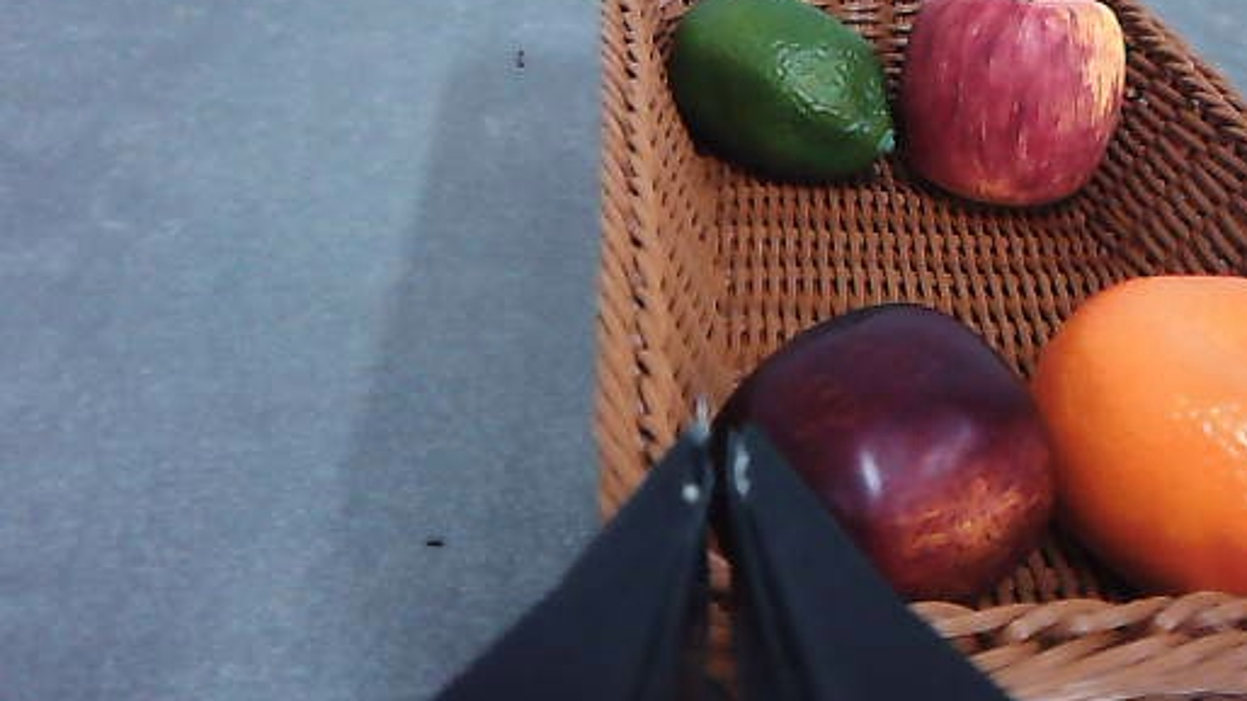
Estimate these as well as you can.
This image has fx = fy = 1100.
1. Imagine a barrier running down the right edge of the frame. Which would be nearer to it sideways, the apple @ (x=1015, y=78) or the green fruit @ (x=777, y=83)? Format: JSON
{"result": "the apple"}
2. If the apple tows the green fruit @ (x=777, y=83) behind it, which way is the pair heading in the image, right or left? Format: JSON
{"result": "right"}
